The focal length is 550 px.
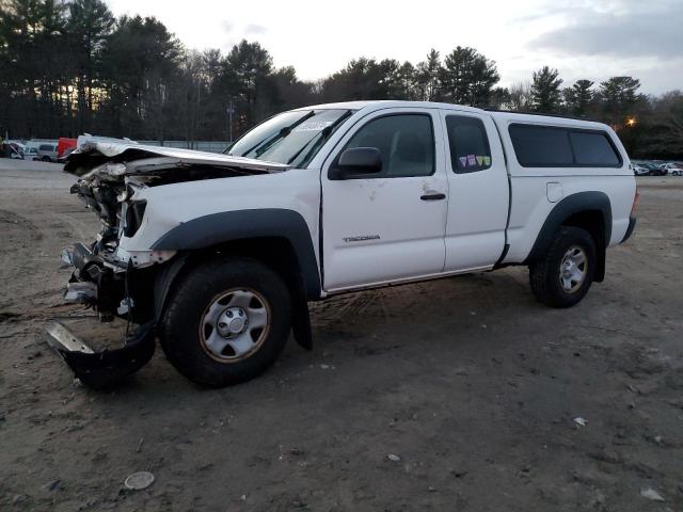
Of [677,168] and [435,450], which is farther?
[677,168]

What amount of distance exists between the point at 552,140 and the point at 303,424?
4.02 metres

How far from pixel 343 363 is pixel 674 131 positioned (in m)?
74.0

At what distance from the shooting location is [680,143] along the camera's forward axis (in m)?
66.9

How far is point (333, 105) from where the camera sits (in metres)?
4.77

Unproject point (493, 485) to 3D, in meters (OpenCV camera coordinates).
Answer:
(0.78, 1.18, 2.82)

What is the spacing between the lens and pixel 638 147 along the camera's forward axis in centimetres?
7262

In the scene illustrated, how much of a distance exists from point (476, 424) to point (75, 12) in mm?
66488

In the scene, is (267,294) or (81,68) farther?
(81,68)

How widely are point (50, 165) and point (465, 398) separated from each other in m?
36.5

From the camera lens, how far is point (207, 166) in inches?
143

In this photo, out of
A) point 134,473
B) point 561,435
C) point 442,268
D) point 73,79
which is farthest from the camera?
point 73,79

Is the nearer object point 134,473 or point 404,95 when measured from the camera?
point 134,473

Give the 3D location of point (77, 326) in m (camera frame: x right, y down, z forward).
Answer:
(-2.26, 0.61, 4.70)

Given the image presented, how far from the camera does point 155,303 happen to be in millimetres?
3602

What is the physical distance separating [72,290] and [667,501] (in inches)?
151

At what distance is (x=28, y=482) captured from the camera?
271cm

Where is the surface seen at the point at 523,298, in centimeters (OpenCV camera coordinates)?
(210, 49, 635)

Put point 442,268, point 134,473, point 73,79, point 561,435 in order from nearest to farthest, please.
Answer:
point 134,473 < point 561,435 < point 442,268 < point 73,79

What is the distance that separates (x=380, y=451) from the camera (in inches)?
122

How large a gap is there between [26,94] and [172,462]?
66.8 meters

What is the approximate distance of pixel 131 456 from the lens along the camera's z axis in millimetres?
2979

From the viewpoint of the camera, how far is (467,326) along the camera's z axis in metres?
5.31
